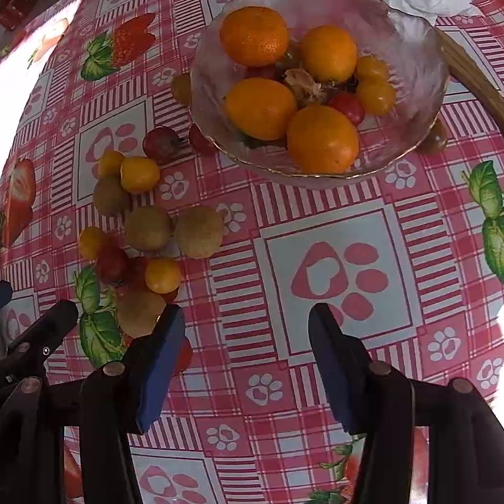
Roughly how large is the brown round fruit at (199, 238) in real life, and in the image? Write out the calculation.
True span ≈ 2.6 cm
Edges: (199, 205), (199, 258)
Span in pixels = 258 - 205 = 53 px
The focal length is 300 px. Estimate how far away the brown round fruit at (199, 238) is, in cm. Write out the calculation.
Depth = focal length * true span / span in pixels = 300 * 2.6 / 53 = 14.7 cm
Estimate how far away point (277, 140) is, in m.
0.146
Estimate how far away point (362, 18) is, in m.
0.132
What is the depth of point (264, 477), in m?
0.130
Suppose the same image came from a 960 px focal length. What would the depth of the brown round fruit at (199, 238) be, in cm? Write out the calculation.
Depth = focal length * true span / span in pixels = 960 * 2.6 / 53 = 47.1 cm
